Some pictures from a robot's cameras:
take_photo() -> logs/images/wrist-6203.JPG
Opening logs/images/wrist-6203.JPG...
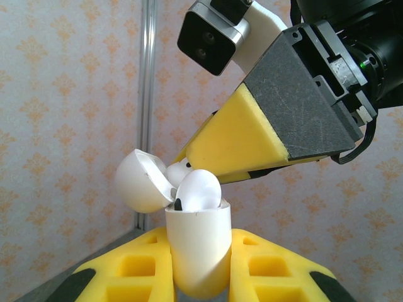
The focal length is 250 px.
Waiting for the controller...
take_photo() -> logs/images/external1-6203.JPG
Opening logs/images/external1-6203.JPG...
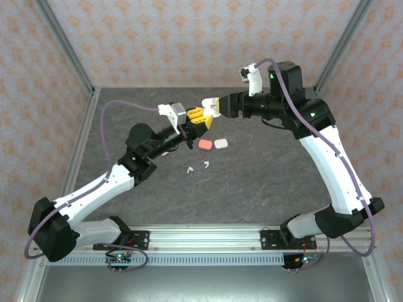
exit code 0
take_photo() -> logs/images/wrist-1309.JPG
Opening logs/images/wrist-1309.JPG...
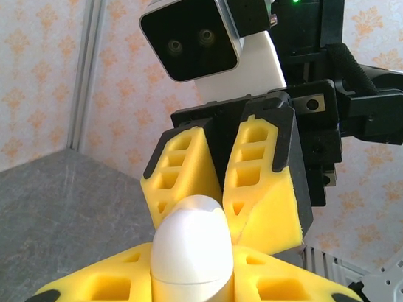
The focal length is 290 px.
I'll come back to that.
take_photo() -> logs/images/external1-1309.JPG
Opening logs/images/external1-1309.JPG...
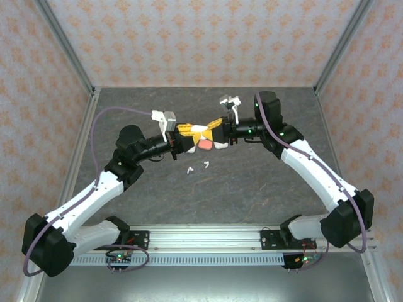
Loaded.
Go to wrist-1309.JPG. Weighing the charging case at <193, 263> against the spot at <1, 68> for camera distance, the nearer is the charging case at <193, 263>.
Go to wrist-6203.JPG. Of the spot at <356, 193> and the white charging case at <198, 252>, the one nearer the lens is the white charging case at <198, 252>.
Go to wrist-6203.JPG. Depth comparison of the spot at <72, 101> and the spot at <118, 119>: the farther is the spot at <118, 119>.
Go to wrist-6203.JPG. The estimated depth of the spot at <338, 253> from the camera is twenty-five inches.
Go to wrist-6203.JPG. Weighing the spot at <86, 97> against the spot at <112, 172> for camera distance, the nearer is the spot at <86, 97>.
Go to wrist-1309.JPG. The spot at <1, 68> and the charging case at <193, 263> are twenty-seven inches apart.
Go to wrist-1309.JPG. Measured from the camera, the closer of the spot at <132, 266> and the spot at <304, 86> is the spot at <132, 266>.
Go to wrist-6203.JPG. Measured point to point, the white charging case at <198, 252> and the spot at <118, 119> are twenty-nine inches apart.
